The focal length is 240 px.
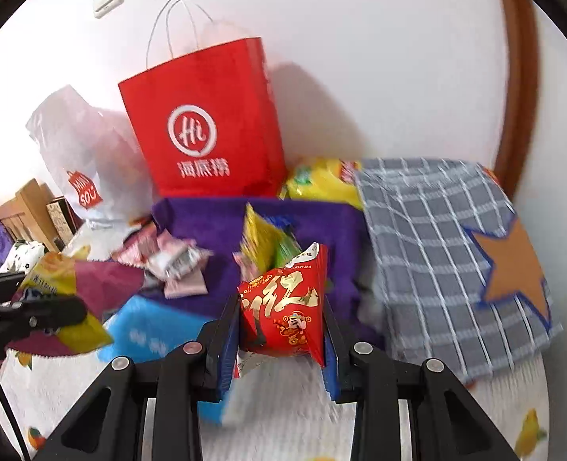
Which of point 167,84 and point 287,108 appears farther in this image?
point 287,108

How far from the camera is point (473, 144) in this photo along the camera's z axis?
366 mm

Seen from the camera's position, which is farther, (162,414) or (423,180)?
(423,180)

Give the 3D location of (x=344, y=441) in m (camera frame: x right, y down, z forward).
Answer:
(0.055, 0.185, 0.149)

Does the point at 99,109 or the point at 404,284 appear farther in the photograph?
the point at 99,109

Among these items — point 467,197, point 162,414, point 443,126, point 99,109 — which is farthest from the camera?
point 99,109

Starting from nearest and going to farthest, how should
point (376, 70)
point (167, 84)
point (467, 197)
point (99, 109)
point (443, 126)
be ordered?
point (167, 84), point (467, 197), point (376, 70), point (443, 126), point (99, 109)

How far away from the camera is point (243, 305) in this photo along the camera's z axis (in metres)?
0.106

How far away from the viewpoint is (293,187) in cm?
37.7

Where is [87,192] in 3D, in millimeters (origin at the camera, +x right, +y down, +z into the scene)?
(-393, -81, 369)

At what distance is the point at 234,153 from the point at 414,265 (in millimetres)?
281

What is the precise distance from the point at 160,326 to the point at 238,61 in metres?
0.305

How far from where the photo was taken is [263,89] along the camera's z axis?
29.5 centimetres

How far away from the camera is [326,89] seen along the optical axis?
0.370 meters

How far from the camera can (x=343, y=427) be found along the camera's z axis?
0.525ft

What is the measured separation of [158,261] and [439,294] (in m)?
0.332

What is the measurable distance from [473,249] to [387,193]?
0.493 feet

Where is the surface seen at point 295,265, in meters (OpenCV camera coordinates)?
(0.006, 0.016, 0.109)

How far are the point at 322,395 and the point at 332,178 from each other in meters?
0.309

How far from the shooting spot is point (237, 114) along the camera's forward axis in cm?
29.6

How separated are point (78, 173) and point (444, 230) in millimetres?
625

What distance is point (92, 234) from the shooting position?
0.431m

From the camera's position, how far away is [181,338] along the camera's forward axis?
0.184m
